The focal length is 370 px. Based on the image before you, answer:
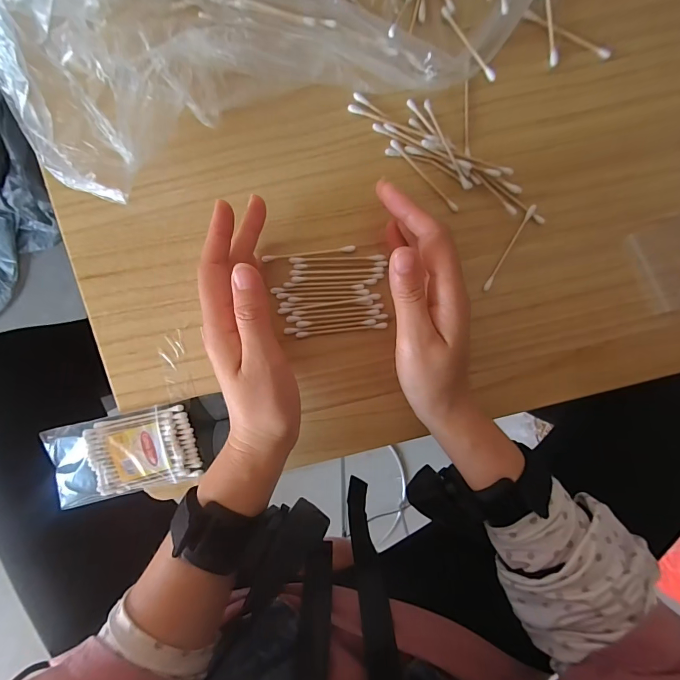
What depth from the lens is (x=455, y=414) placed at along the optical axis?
0.777ft

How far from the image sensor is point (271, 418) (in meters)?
0.220

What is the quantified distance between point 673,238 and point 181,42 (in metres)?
0.387

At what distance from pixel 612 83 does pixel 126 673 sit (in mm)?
499

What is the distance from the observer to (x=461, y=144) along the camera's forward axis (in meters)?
0.280

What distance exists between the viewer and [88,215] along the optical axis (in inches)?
11.05

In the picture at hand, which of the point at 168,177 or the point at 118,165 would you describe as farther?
the point at 168,177

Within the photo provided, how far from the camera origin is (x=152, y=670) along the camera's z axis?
0.203 meters

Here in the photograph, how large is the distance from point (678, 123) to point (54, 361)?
63.7 cm

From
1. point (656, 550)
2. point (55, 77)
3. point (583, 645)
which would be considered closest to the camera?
point (55, 77)

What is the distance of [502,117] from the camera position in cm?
28.0

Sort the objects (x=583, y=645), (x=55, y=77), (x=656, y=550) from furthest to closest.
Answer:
(x=656, y=550) → (x=583, y=645) → (x=55, y=77)

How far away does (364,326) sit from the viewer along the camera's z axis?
0.951 ft

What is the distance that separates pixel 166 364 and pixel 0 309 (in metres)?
0.771

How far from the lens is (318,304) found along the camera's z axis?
289 mm

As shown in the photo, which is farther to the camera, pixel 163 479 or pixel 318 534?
pixel 163 479

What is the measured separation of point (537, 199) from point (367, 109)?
0.488ft

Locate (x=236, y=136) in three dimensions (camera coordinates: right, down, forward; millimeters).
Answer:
(-77, -152, 276)

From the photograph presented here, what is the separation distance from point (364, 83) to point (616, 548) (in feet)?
1.214

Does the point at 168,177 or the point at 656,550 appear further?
the point at 656,550

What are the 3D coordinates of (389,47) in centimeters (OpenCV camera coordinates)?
(3.5, -20.7, 26.2)

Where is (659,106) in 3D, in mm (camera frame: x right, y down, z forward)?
(244, -179, 284)

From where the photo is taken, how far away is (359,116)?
275 millimetres
